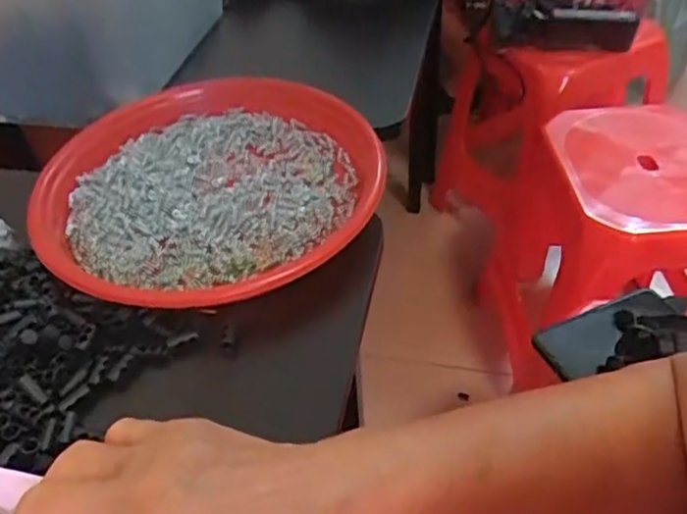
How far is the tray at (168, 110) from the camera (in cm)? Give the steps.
Edge pixels: (28, 235), (383, 147)
Physical size ≈ 26.4 cm
Apparent size = √((383 - 28)² + (235 - 147)²) = 366 px
Focal length ≈ 620 px
Depth = focal length · physical size / apparent size = 620 · 26.4 / 366 = 44.7 cm
